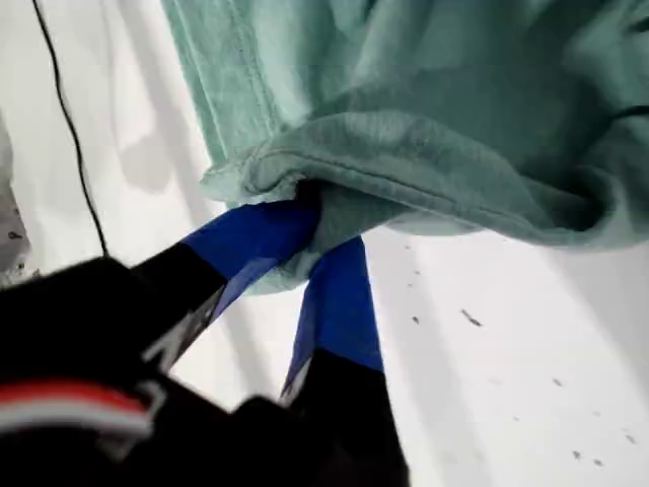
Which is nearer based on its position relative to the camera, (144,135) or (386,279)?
(386,279)

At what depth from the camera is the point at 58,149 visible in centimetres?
50.8

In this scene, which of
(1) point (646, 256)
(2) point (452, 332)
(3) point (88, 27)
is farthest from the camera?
(3) point (88, 27)

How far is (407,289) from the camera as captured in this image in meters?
0.26

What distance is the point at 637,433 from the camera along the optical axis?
21.0 cm

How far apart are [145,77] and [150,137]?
0.05 meters

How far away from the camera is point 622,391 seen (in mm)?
207

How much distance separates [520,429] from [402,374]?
2.69 inches

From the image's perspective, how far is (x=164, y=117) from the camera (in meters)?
0.36

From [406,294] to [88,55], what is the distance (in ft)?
1.05

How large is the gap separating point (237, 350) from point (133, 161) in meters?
0.18

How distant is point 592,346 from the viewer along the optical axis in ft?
0.69

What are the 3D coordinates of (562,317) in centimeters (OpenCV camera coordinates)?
(10.2, 3.1, 21.3)

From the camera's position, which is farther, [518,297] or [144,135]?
[144,135]

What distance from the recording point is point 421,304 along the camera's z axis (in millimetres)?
262

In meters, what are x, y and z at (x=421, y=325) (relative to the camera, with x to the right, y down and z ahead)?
(0.054, 0.044, 0.268)

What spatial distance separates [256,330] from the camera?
375 mm
